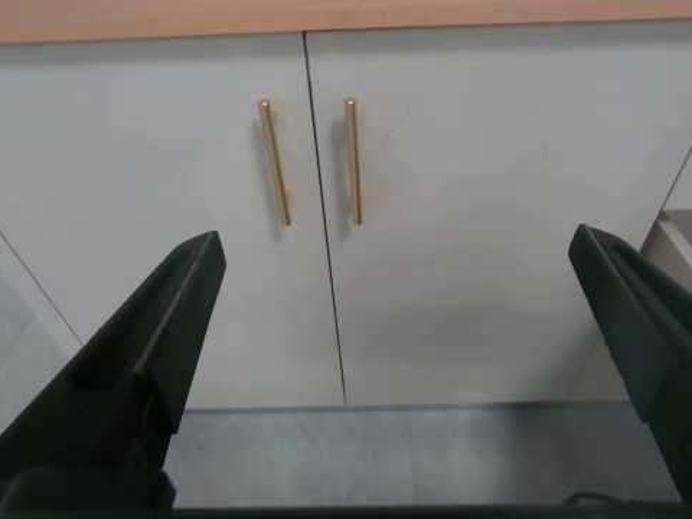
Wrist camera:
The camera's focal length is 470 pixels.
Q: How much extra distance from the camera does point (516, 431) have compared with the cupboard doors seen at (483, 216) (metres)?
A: 0.331
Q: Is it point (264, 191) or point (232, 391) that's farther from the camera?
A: point (232, 391)
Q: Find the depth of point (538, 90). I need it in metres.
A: 0.433
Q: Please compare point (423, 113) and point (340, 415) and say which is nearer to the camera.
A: point (423, 113)
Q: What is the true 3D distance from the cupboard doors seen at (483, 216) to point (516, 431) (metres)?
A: 0.530
